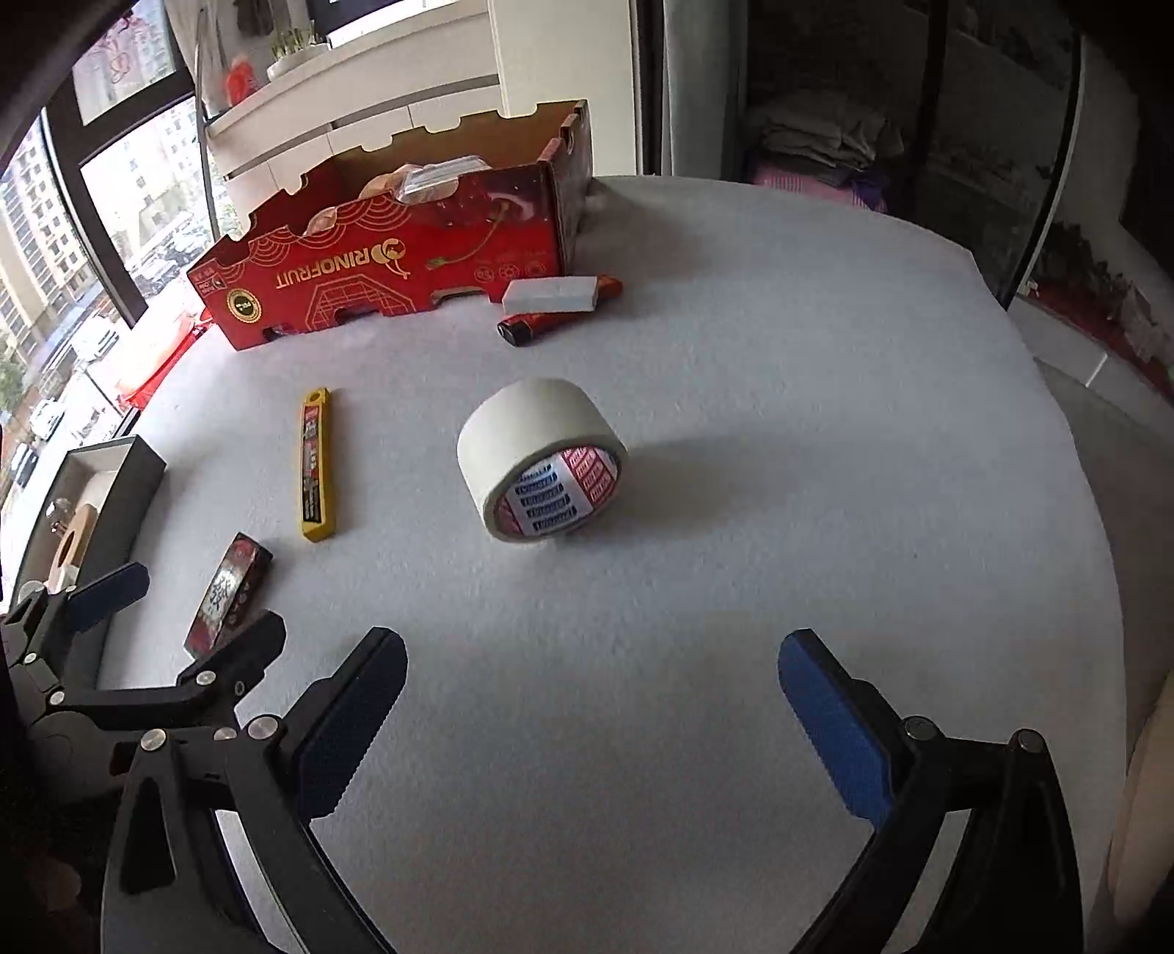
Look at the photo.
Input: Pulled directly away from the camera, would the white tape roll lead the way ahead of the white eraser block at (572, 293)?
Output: no
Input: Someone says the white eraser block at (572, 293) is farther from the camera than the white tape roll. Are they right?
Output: yes
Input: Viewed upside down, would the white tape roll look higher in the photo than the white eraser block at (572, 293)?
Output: yes
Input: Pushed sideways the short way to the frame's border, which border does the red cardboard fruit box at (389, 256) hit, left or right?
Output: left
